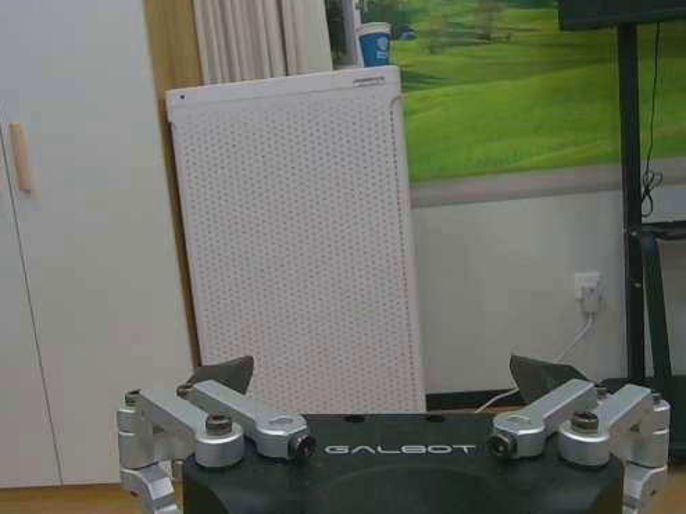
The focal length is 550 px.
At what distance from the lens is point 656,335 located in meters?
1.439

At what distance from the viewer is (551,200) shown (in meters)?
1.674

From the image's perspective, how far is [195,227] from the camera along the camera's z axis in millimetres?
1300

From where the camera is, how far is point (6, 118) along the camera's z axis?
50.44 inches

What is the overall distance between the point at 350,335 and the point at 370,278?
146mm

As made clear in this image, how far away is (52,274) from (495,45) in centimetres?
137.4

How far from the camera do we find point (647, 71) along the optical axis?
1580 millimetres

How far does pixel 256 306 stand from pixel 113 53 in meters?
0.666

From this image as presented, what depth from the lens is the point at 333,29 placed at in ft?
5.405

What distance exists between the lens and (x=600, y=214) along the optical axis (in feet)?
5.470

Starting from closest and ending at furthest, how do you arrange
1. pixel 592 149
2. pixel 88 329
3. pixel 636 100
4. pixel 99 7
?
pixel 99 7 → pixel 88 329 → pixel 636 100 → pixel 592 149

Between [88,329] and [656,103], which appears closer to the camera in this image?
[88,329]

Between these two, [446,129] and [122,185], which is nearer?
[122,185]

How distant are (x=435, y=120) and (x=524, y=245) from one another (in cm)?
48.0

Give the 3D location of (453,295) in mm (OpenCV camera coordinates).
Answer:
(356, 123, 1758)

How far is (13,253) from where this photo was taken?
1337mm

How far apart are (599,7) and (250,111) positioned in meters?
0.921

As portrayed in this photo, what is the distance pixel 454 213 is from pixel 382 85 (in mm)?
621

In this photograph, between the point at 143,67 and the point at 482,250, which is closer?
the point at 143,67

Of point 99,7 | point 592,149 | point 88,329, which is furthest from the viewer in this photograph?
point 592,149

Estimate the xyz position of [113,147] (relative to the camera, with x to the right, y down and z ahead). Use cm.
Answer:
(-53.4, -25.4, 127.4)

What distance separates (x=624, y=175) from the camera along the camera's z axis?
1.540 m

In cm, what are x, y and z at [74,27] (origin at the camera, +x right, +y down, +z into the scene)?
(-61.0, -52.3, 123.3)
